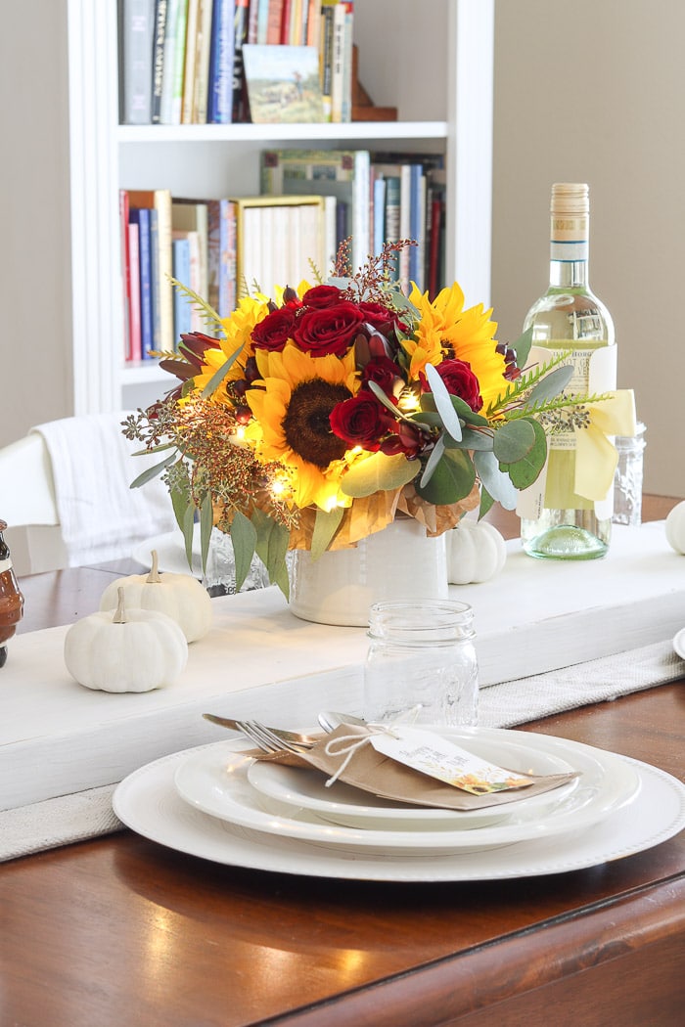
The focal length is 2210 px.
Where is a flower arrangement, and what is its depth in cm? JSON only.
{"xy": [346, 413], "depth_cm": 155.7}
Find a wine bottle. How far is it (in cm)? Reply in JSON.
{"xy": [592, 376], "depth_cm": 181.0}
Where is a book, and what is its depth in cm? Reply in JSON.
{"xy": [125, 269], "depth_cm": 305.4}
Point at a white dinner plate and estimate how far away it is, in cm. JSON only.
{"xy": [242, 802], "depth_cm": 131.2}
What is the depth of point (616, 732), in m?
1.507
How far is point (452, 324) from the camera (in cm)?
160.0
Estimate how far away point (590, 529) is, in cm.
187.8
